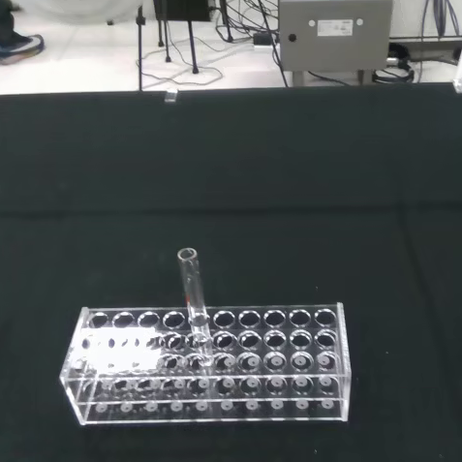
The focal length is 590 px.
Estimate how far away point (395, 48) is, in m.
2.670
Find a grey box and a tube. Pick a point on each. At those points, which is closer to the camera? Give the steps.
Grey box: pixel (336, 33), depth ≈ 221.0 cm
Tube: pixel (192, 293), depth ≈ 52.6 cm
Comparison: 52.6 < 221.0
Closer to the camera: tube
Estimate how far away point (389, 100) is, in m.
1.011
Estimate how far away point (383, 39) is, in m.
2.237
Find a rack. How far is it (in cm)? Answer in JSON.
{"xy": [212, 364], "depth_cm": 55.3}
